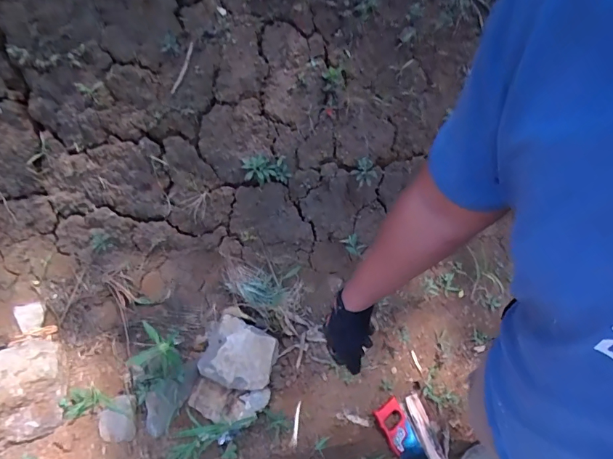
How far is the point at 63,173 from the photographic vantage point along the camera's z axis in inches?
50.07

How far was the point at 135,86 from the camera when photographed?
3.960 ft

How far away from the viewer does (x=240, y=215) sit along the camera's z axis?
1355 millimetres

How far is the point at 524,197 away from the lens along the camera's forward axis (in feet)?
1.053

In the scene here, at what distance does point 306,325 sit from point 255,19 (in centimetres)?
92.6

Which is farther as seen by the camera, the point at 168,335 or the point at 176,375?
the point at 168,335

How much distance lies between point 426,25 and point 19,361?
5.032ft

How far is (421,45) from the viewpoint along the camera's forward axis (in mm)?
1301

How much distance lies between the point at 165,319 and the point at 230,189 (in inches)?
18.20

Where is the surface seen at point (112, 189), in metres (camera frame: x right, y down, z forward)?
(-0.584, -0.119, 1.286)

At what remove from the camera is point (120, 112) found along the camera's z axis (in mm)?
1216

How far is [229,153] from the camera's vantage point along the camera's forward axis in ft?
4.175

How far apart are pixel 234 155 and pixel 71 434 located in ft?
3.015

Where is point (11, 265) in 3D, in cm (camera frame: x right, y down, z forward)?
(-94.1, 11.5, 135.9)

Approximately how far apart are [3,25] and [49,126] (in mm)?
283

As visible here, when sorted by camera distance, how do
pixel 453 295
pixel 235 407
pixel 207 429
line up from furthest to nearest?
pixel 453 295
pixel 235 407
pixel 207 429

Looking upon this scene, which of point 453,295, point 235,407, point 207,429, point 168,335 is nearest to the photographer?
point 207,429

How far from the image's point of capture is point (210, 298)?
1.366 m

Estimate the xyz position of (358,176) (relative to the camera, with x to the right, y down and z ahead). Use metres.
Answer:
(0.163, -0.166, 1.340)

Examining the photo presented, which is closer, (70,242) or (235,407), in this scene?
(235,407)

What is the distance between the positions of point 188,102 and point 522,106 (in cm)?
105.7

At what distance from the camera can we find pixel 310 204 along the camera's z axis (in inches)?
54.30
